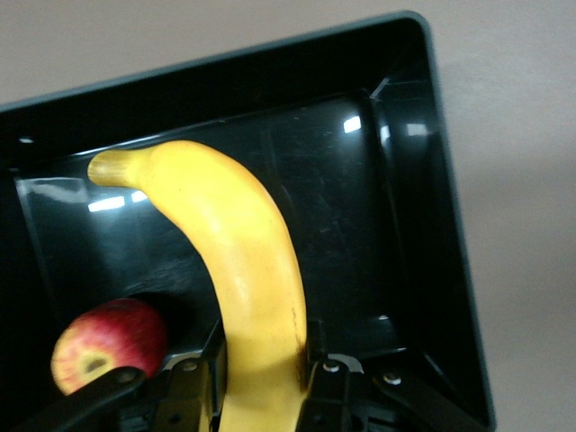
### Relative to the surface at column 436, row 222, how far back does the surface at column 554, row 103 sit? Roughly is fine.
61mm

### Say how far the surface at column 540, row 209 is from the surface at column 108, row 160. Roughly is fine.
310mm

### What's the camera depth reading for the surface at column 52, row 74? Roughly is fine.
280mm

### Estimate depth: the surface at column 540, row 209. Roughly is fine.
279mm

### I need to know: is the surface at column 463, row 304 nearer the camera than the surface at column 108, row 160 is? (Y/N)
N

